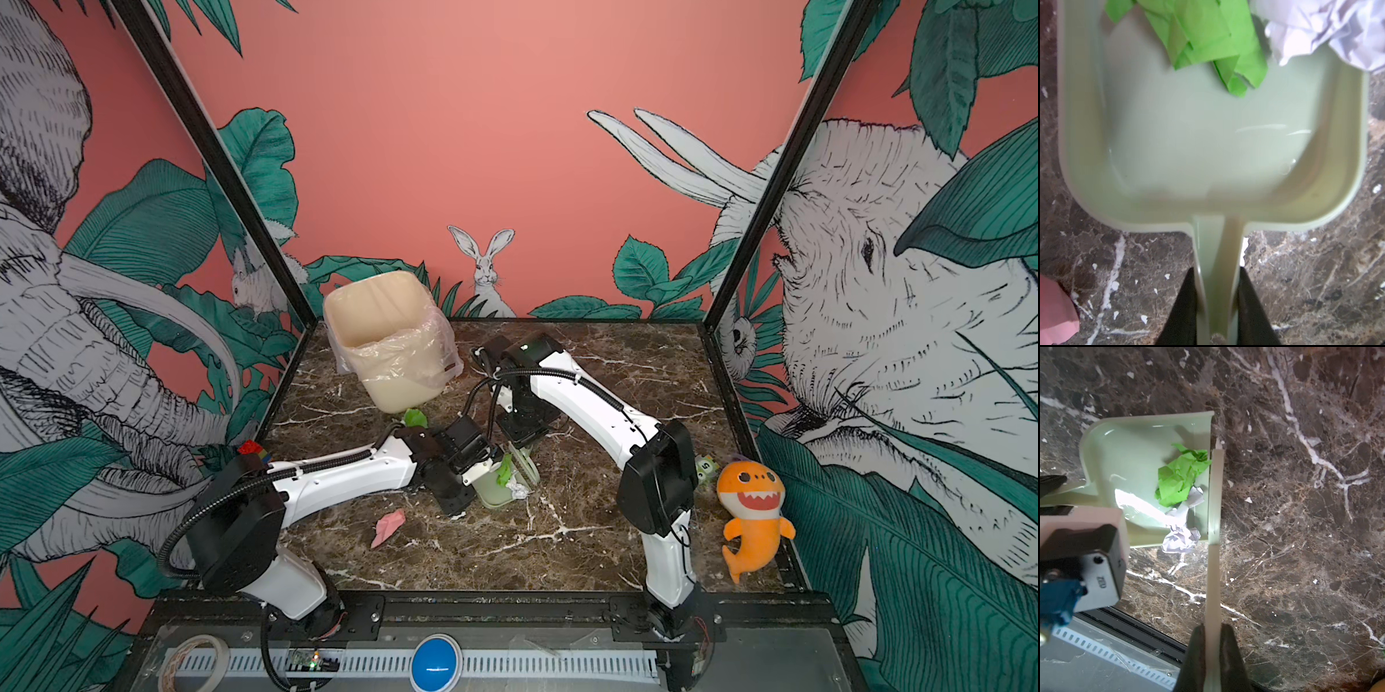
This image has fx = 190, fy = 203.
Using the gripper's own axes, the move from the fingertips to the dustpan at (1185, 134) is 1.4 cm left, 5.8 cm up and 3.1 cm forward.
